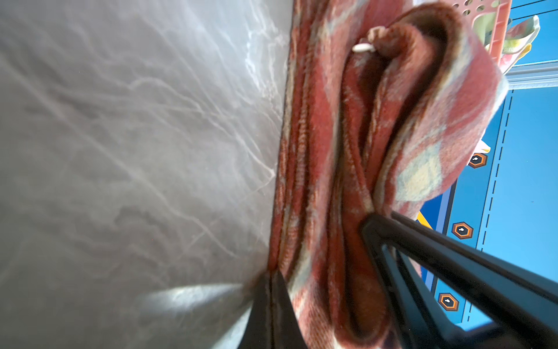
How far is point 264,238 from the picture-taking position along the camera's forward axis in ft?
0.308

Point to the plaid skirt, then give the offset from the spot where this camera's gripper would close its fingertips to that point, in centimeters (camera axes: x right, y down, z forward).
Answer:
[332,151], offset (3.0, -6.0, 0.2)

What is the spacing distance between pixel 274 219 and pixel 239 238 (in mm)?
20

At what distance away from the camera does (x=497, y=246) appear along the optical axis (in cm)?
52.1

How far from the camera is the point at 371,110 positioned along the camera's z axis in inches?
3.83

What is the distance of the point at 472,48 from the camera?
8.6 cm

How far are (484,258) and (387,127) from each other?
2.52 inches

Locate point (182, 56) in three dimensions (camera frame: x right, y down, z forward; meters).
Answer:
(-0.026, -0.031, 0.056)

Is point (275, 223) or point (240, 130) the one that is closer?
point (240, 130)

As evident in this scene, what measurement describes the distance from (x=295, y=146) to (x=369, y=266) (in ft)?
0.254

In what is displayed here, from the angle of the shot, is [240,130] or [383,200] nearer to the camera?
[240,130]

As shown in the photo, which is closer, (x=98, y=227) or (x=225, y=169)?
(x=98, y=227)

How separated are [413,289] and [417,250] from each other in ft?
0.098

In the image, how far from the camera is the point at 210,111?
0.212ft

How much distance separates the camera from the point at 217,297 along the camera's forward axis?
3.09 inches

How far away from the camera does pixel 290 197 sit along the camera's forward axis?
0.298 ft

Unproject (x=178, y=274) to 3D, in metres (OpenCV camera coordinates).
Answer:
(-0.031, 0.032, 0.065)

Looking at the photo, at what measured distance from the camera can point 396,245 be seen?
0.096m
